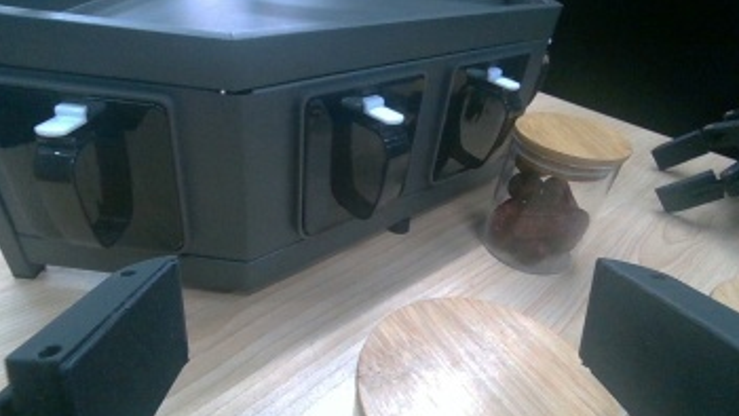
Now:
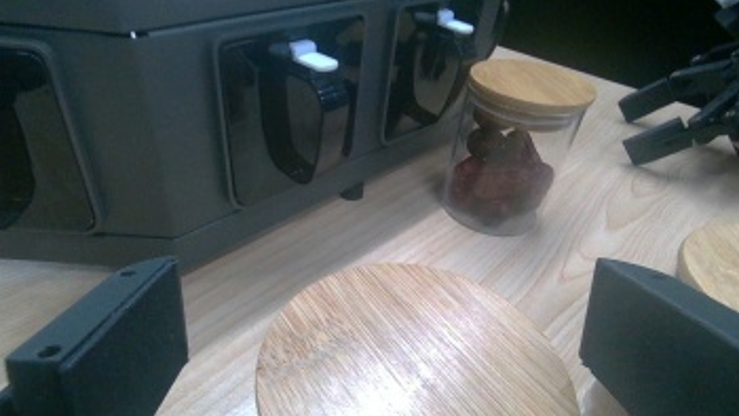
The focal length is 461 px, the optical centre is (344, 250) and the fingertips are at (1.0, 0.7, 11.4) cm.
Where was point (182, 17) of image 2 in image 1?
[282, 77]
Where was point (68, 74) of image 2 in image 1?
[183, 122]
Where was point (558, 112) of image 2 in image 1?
[596, 166]
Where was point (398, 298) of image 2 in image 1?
[465, 326]
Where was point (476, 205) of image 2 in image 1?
[514, 244]
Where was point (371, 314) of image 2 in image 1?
[444, 339]
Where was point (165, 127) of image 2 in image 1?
[254, 167]
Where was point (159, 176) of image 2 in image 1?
[243, 207]
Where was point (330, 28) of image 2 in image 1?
[395, 85]
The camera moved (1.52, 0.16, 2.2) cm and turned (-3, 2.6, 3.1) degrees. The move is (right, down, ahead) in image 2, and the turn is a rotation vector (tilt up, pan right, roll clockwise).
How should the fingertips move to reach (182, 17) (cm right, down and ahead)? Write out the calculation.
Same point in image 1: (282, 77)
Lens distortion: small
Corrected for the turn = (282, 77) rotated by (3, -2.6, -3.1) degrees = (249, 52)
Parallax in x = 249 - 182 = 67 px
Pixels from centre = 249 - 344 = -95 px
Depth = (focal length * move right - pixels from centre * move ahead) / parallax = (461 * 1.52 - (-95) * 2.2) / 67 = (700.72 - (-209)) / 67 = 909.72 / 67 = 13.6 cm
Right of the camera = (x - centre x) * depth / focal length = (182 - 344) * 13.6 / 461 = -4.8 cm
Down from the camera = (y - centre y) * depth / focal length = (17 - 250) * 13.6 / 461 = -6.9 cm
From the fingertips = (right, down, depth) - fingertips = (-4.8, -6.9, 13.6) - (1.0, 0.7, 11.4) = (-5.8, -7.6, 2.2) cm
Is that point where the fingertips would close? no
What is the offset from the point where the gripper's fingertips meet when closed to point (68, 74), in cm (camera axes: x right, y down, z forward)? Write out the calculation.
Same point in image 1: (183, 122)
Lens distortion: small
Corrected for the turn = (183, 122) rotated by (3, -2.6, -3.1) degrees = (149, 103)
Parallax in x = 149 - 68 = 81 px
Pixels from centre = 149 - 344 = -195 px
Depth = (focal length * move right - pixels from centre * move ahead) / parallax = (461 * 1.52 - (-195) * 2.2) / 81 = (700.72 - (-429)) / 81 = 1129.72 / 81 = 13.9 cm
Right of the camera = (x - centre x) * depth / focal length = (68 - 344) * 13.9 / 461 = -8.3 cm
Down from the camera = (y - centre y) * depth / focal length = (74 - 250) * 13.9 / 461 = -5.3 cm
From the fingertips = (right, down, depth) - fingertips = (-8.3, -5.3, 13.9) - (1.0, 0.7, 11.4) = (-9.3, -6.0, 2.5) cm
Is that point where the fingertips would close? no
